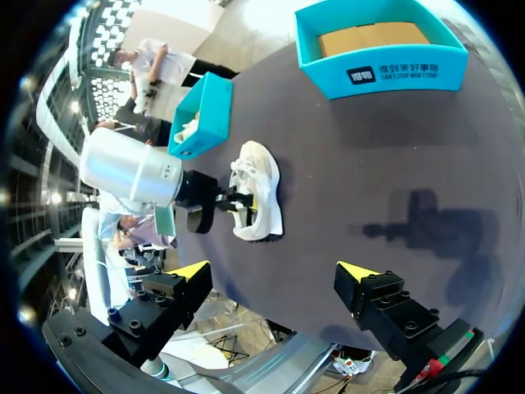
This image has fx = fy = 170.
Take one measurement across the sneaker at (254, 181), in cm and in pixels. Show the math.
True size ≈ 26.8 cm
Edges: (252, 141), (258, 240)
Apparent size = √((258 − 252)² + (240 − 141)²) = 99 px
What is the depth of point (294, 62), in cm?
43.2
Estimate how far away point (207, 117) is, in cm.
54.9
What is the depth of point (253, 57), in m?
1.738
